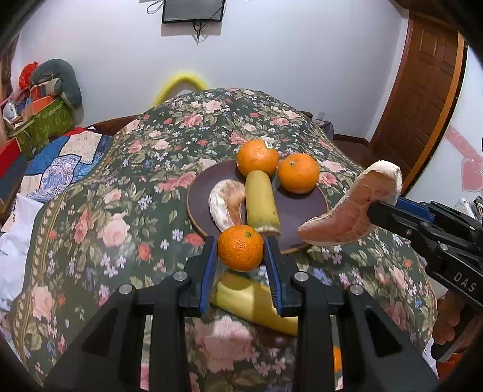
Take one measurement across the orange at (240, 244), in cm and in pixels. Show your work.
True size ≈ 3.1 cm
Edge pixels: (240, 224), (240, 270)
Size in pixels = 270 − 224 = 46 px
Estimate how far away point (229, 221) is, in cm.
20.5
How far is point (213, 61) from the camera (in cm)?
107.1
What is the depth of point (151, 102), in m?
1.16
